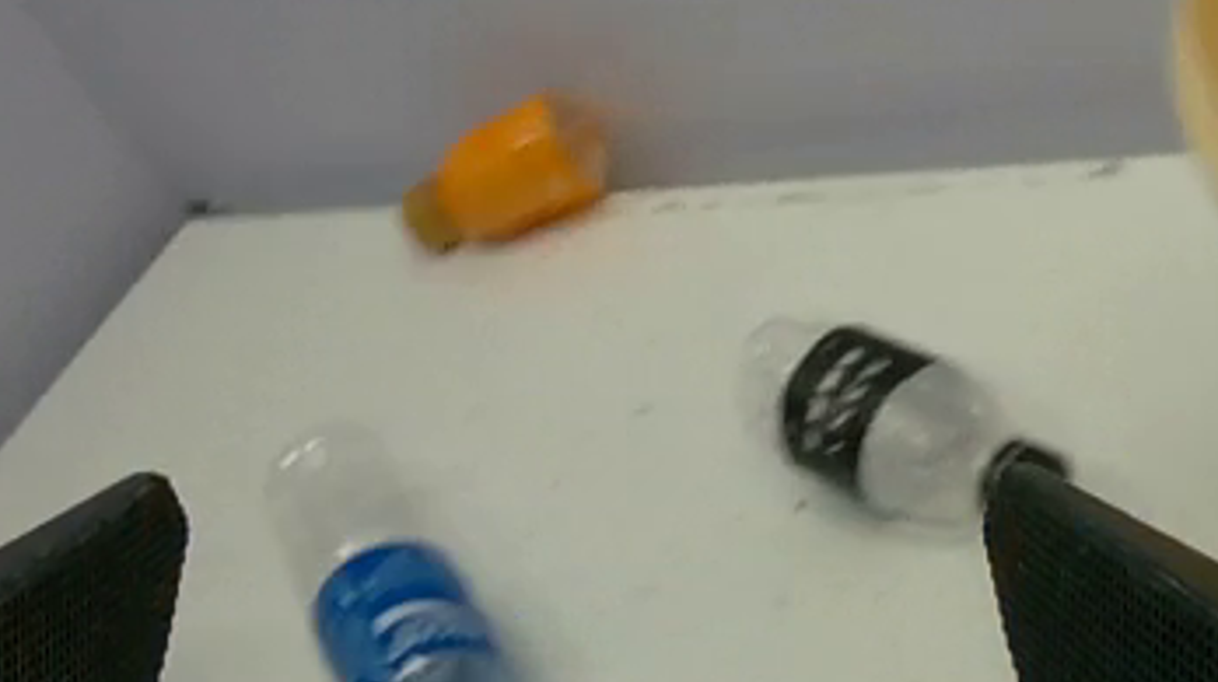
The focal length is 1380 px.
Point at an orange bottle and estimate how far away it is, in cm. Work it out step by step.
Pixel: (526, 169)
Edge pixels: (411, 226), (599, 132)
Span in pixels = √((599 − 411)² + (226 − 132)²) = 210 px
Real span ≈ 12.2 cm
Distance from the camera = focal length × real span ÷ span in pixels = 1380 × 12.2 ÷ 210 = 80.2 cm
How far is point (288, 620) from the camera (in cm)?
63.9
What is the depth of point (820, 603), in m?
0.519
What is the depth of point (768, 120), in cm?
73.7
